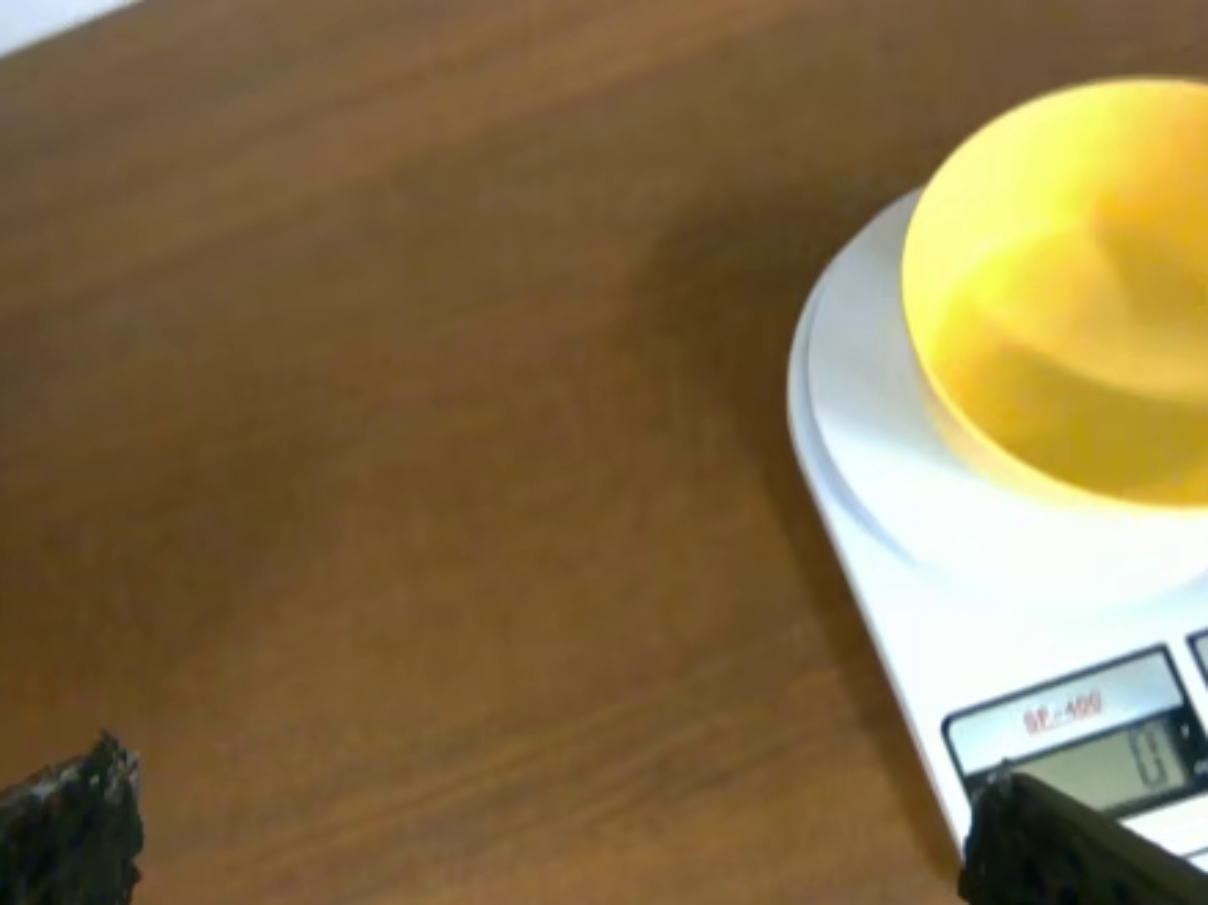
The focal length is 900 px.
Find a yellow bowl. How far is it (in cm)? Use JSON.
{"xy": [1168, 287], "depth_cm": 26.1}
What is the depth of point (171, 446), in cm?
35.8
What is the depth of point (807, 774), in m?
0.282
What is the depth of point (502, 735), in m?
0.302
